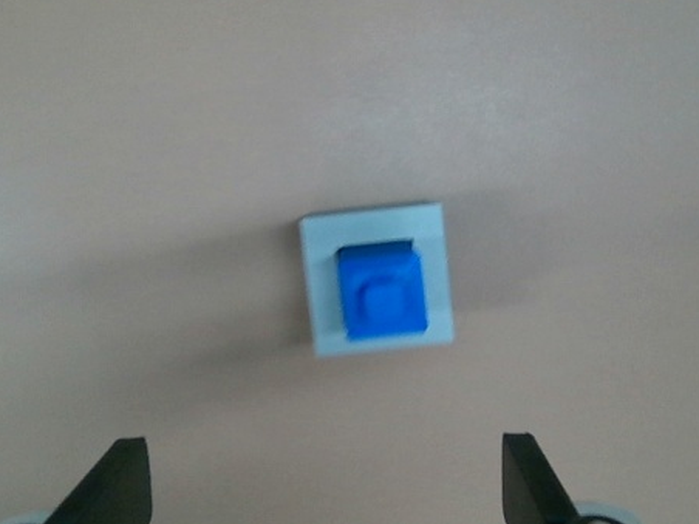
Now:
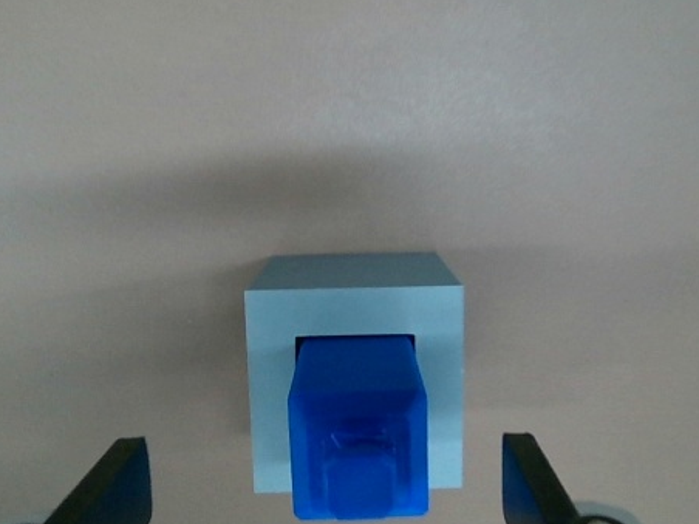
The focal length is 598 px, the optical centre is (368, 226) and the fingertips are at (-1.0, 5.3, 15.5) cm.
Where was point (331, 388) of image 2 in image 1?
[363, 260]
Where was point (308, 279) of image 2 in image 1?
[339, 214]
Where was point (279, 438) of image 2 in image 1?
[332, 317]
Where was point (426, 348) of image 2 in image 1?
[419, 246]
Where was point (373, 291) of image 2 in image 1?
[383, 213]
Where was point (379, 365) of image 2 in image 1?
[391, 251]
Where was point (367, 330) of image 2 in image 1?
[381, 238]
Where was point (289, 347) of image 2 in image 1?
[332, 256]
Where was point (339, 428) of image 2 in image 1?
[369, 280]
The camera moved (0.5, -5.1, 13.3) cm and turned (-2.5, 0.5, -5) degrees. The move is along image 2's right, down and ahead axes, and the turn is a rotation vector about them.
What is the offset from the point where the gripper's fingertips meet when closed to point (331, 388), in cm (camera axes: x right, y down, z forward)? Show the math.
In image 1: (363, 260)
Lens distortion: small
Corrected for the turn = (363, 260) rotated by (2.5, -0.5, 5) degrees = (356, 233)
Shift in y = 233 - 388 = -155 px
Pixels from centre = 233 - 226 = 7 px
Depth = (focal length × move down - pixels from centre × move ahead) / shift = (598 × (-5.1) - 7 × 13.3) / (-155) = (-3049.8 - 93.1) / (-155) = -3142.9 / (-155) = 20.3 cm
Right of the camera = (x - centre x) × depth / focal length = (331 - 368) × 20.3 / 598 = -1.3 cm
Down from the camera = (y - centre y) × depth / focal length = (388 - 226) × 20.3 / 598 = 5.5 cm
Offset = (right, down, depth) - fingertips = (-1.3, 5.5, 20.3) - (-1.0, 5.3, 15.5) = (-0.3, 0.2, 4.8) cm
Is that point where the fingertips would close? no
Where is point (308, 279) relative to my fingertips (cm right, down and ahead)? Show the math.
In image 1: (339, 214)
Lens distortion: small
Corrected for the turn = (339, 214) rotated by (2.5, -0.5, 5) degrees = (336, 185)
Shift in y = 185 - 279 = -94 px
Pixels from centre = 185 - 226 = -41 px
Depth = (focal length × move down - pixels from centre × move ahead) / shift = (598 × (-5.1) - (-41) × 13.3) / (-94) = (-3049.8 - (-545.3)) / (-94) = -2504.5 / (-94) = 26.6 cm
Right of the camera = (x - centre x) × depth / focal length = (308 - 368) × 26.6 / 598 = -2.7 cm
Down from the camera = (y - centre y) × depth / focal length = (279 - 226) × 26.6 / 598 = 2.4 cm
Offset = (right, down, depth) - fingertips = (-2.7, 2.4, 26.6) - (-1.0, 5.3, 15.5) = (-1.7, -2.9, 11.1) cm
Is that point where the fingertips would close? no
